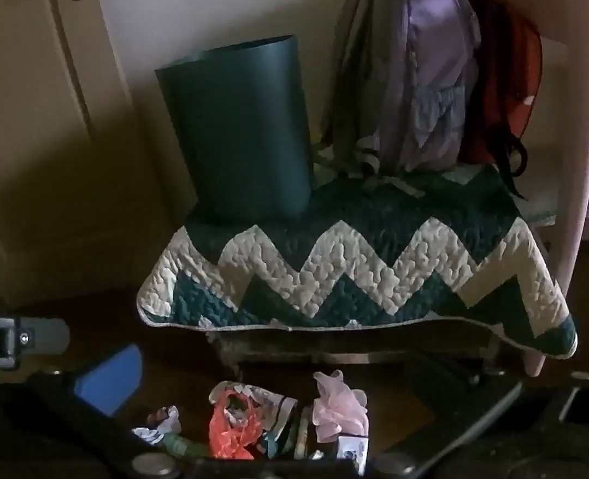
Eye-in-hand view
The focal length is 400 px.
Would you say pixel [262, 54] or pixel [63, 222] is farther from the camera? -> Pixel [63, 222].
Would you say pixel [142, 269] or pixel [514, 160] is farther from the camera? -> Pixel [142, 269].
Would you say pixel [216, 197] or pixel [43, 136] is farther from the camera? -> Pixel [43, 136].
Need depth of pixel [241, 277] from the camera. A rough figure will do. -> 68 centimeters.
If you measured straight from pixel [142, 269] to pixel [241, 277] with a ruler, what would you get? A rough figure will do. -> 69 centimeters.
